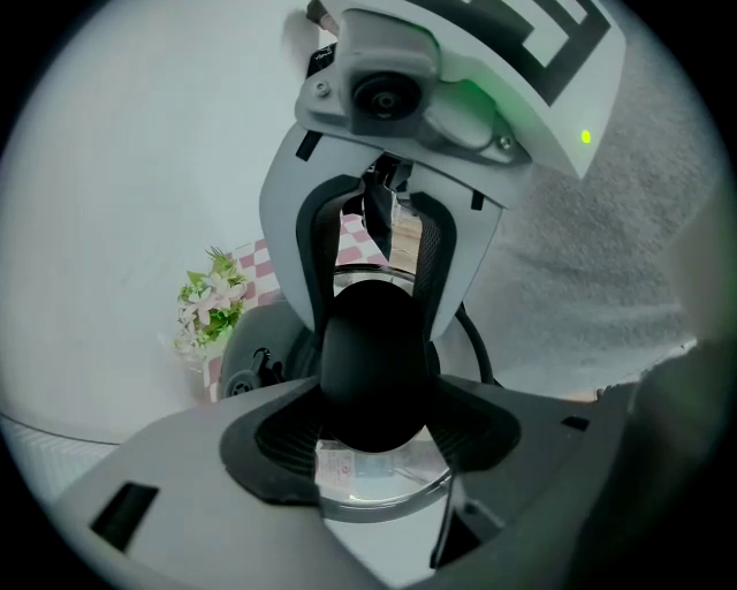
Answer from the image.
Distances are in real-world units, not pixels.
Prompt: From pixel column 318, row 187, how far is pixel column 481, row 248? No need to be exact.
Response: Around 10 cm.

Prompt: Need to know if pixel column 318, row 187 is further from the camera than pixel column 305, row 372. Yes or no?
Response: No.

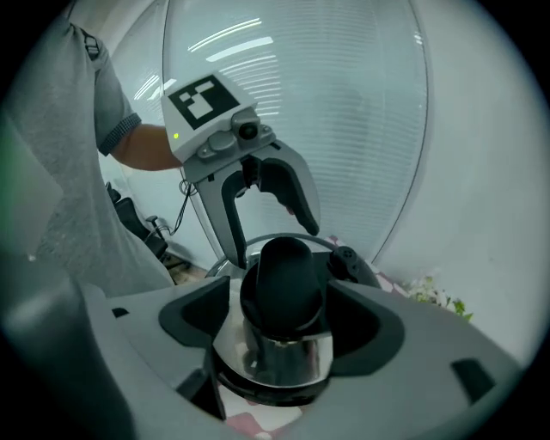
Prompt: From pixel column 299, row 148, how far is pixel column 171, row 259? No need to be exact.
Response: Around 180 cm.

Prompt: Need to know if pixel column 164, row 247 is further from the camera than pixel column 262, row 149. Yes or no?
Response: Yes.

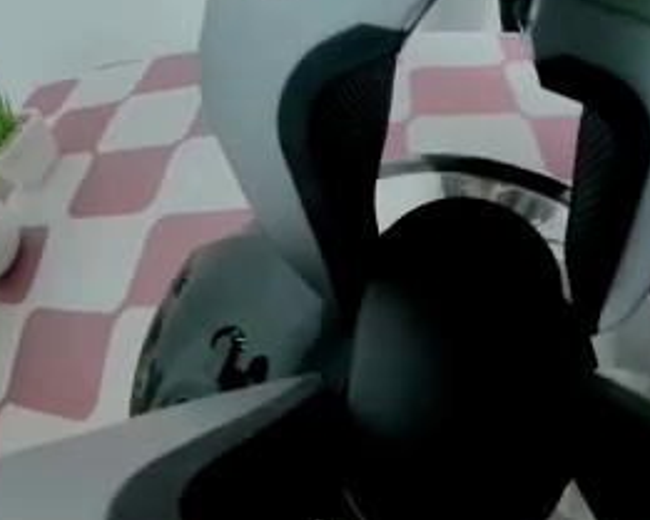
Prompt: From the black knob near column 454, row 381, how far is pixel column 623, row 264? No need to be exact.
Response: Around 6 cm.

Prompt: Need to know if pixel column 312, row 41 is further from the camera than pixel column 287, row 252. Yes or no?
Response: No.

